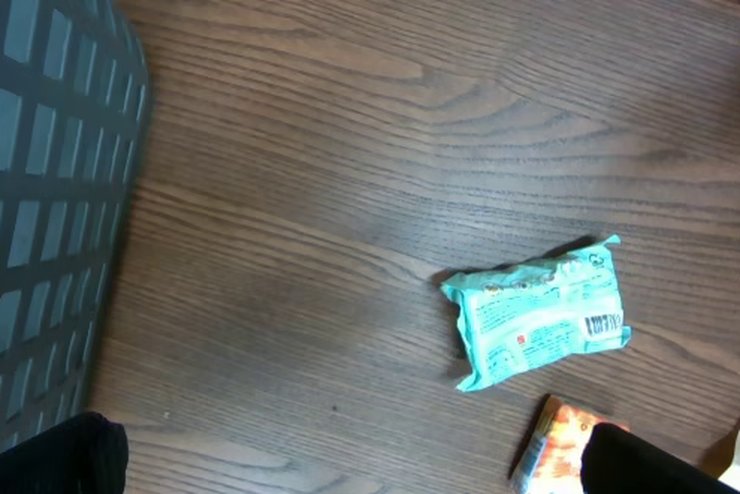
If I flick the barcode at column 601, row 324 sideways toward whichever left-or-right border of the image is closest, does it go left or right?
right
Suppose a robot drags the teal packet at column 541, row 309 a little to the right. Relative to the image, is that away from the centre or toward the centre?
away from the centre
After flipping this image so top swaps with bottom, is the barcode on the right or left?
right
